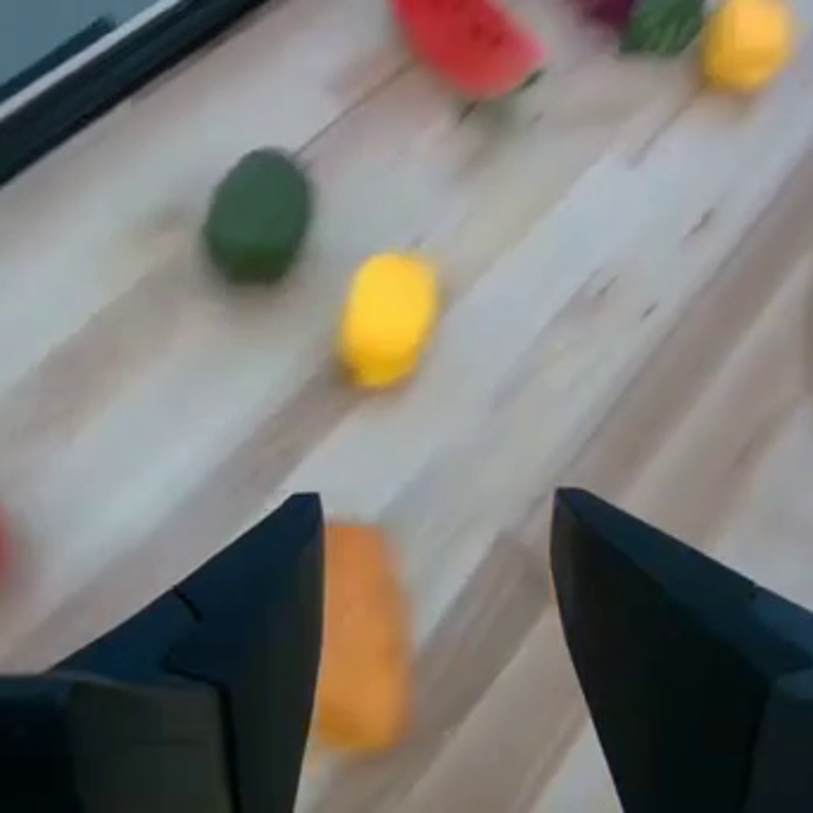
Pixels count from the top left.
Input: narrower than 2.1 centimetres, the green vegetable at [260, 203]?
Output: Nope.
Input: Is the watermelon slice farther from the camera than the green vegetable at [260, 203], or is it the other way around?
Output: The watermelon slice.
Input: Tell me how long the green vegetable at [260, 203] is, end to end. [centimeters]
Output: 6.9 centimetres.
